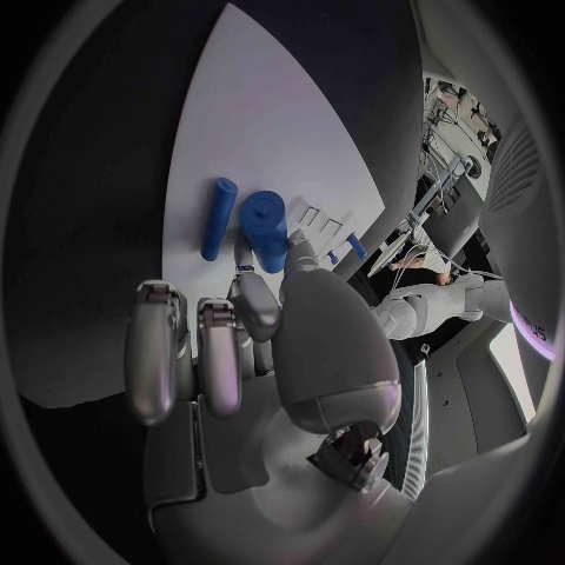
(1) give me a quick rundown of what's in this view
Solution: A grey robot hand with several fingers is reaching over a white table, with its thumb and a finger at a blue cylindrical part. Other blue pieces and a white part with slots lie nearby. To the right there's another part of a robot, with a cluttered area full of cables behind it.
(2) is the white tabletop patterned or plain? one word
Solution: Plain
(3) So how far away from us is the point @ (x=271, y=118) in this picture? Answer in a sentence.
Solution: Looking through the camera, the point @ (x=271, y=118) is about 7.8 cm away.
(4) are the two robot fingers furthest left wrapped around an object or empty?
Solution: empty, not holding anything
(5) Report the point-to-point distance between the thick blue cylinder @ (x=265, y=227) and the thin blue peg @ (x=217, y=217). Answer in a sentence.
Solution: The actual distance between the thick blue cylinder @ (x=265, y=227) and the thin blue peg @ (x=217, y=217) is close to 3.2 cm.
